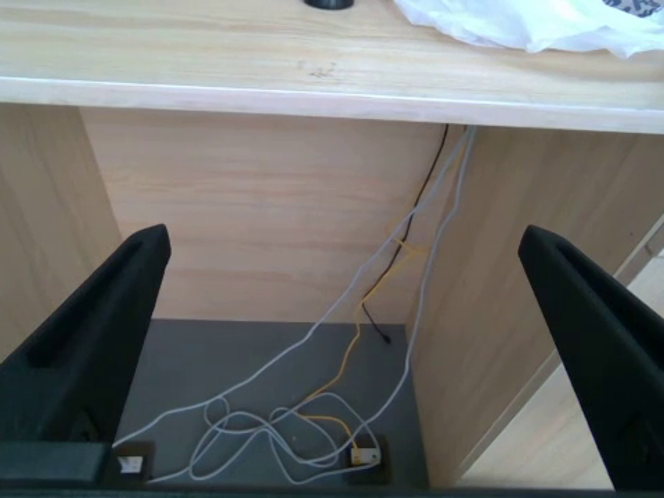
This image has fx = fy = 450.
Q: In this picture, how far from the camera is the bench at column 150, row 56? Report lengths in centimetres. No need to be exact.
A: 35cm
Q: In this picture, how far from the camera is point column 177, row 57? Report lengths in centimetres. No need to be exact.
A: 35cm
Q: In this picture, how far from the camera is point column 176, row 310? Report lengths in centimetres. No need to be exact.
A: 133cm
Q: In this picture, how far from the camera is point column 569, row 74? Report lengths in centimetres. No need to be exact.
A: 38cm
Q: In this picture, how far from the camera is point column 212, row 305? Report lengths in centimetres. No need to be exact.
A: 132cm
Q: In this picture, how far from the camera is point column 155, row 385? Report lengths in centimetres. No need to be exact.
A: 121cm
